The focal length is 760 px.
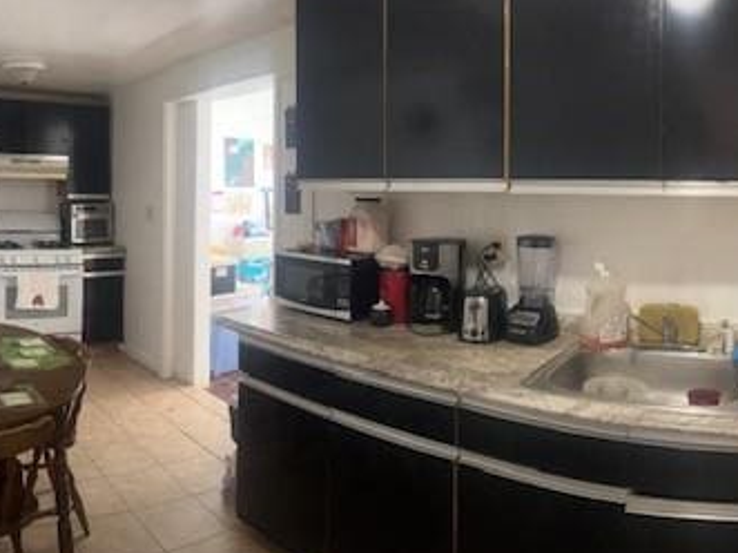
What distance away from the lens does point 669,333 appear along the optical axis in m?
2.16

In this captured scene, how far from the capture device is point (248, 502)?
2.52 metres

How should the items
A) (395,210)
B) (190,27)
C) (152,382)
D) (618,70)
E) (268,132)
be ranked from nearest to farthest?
1. (618,70)
2. (395,210)
3. (190,27)
4. (152,382)
5. (268,132)

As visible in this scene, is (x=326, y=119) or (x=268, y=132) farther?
(x=268, y=132)

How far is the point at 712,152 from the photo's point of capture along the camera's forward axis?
5.91 ft

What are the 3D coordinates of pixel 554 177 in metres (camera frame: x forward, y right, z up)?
(2.00, 0.49, 0.26)

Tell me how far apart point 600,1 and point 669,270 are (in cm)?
81

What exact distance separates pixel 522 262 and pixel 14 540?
1662 millimetres

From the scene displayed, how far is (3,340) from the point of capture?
2858 mm

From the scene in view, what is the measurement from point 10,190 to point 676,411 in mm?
5629

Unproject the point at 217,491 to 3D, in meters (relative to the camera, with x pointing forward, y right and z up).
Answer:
(3.05, -0.61, -0.86)

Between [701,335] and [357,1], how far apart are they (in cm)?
146

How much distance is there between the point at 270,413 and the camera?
2.36 metres

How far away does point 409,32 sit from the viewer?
2.26 metres

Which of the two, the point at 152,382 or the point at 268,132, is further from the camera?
the point at 268,132

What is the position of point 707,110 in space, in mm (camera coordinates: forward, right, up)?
(1796, 812, 398)

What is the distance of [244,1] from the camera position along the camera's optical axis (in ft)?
9.86

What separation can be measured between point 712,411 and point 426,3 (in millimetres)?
1369

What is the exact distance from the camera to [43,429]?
1.94 meters

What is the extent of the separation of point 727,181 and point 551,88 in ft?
1.64

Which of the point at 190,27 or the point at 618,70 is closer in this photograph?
the point at 618,70

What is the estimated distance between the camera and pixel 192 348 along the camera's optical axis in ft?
15.5

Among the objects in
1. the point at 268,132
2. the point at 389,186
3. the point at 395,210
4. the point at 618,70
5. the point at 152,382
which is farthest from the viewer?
the point at 268,132
